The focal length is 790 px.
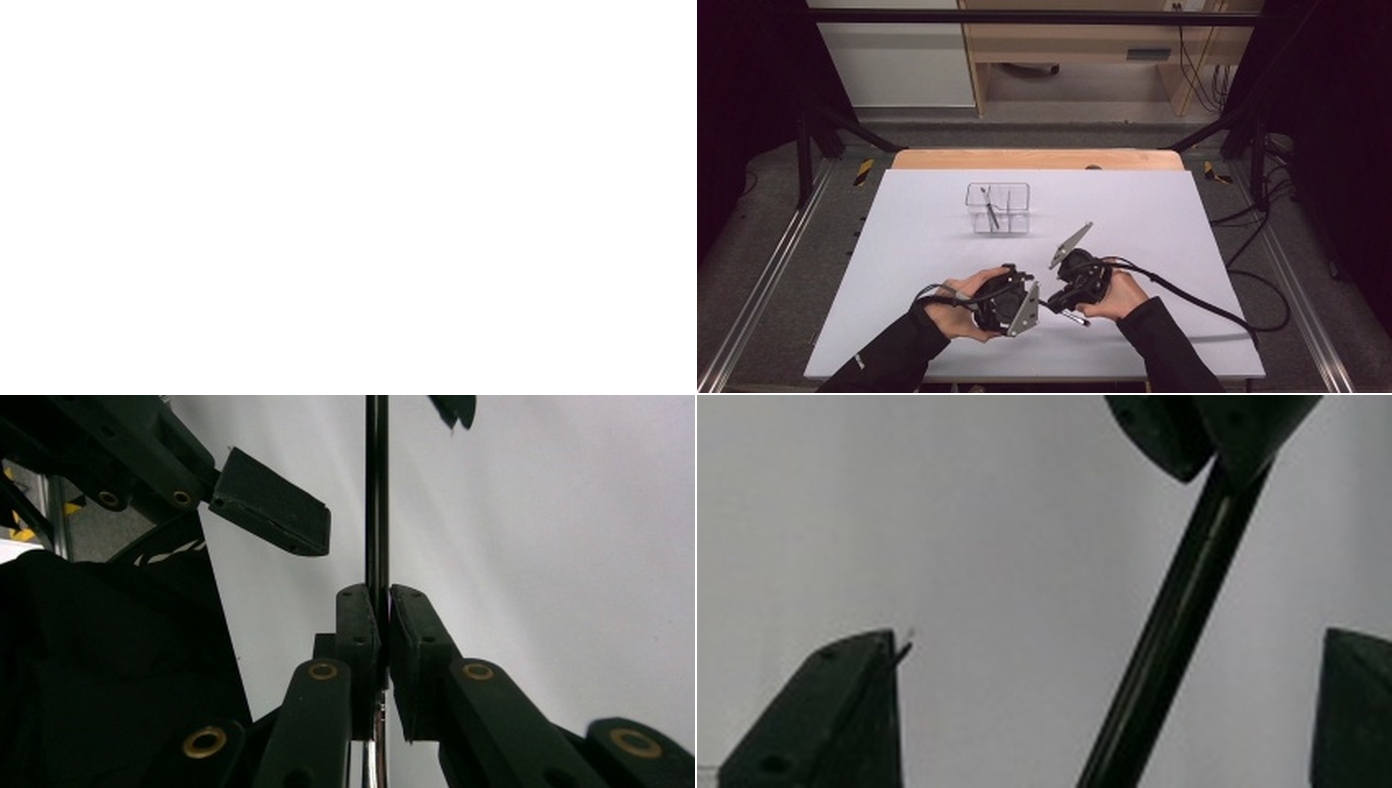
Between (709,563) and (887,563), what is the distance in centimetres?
9.6

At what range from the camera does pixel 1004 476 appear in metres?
0.236

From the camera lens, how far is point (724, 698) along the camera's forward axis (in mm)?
287

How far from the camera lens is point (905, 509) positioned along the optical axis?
25.5 cm

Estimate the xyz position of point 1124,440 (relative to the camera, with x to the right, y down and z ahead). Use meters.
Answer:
(0.021, -0.040, 0.216)

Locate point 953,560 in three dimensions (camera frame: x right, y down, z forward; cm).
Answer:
(-2.8, -0.9, 24.0)

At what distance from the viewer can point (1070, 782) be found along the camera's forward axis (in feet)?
0.670

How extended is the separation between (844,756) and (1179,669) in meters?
0.047

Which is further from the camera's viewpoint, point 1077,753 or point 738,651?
point 738,651

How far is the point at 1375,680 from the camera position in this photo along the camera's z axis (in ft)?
0.292

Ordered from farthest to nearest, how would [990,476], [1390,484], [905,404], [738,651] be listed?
[738,651] > [905,404] > [990,476] > [1390,484]

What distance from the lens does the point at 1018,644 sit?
0.726 ft

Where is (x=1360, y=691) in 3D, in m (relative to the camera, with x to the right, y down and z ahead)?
(0.037, 0.012, 0.092)

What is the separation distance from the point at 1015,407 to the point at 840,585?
0.275 feet

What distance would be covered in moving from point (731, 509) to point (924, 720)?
0.434 ft

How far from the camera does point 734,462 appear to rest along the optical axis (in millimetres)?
310

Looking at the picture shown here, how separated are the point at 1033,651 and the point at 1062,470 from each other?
52mm

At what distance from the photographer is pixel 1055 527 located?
0.222m

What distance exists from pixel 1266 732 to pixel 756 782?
13.7 centimetres

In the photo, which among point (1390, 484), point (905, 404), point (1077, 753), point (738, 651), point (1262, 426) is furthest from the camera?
point (738, 651)

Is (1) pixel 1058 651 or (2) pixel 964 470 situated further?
(2) pixel 964 470

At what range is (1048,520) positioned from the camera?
0.736ft

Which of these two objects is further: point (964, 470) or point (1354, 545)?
point (964, 470)
